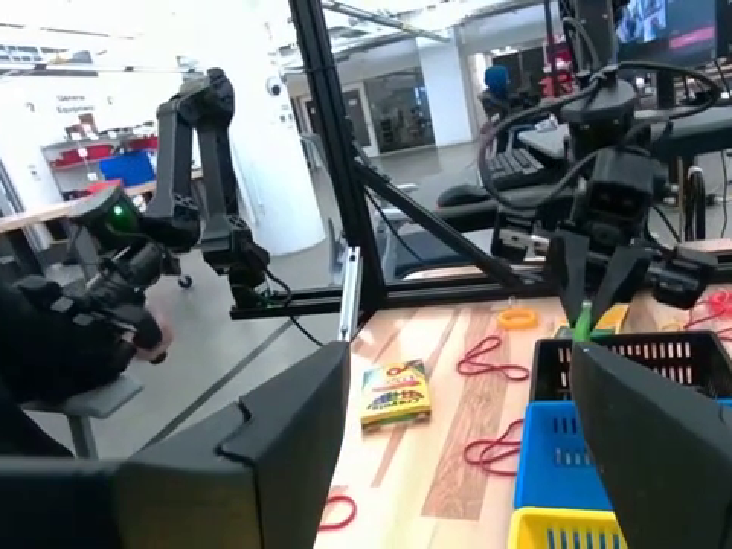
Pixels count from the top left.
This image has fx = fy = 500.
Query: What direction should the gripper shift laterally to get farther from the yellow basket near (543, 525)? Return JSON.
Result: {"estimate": "left"}
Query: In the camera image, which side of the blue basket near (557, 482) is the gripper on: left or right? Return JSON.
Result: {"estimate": "left"}
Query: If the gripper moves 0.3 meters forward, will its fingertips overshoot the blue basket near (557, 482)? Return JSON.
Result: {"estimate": true}
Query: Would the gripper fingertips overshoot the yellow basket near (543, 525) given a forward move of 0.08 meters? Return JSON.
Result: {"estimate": false}
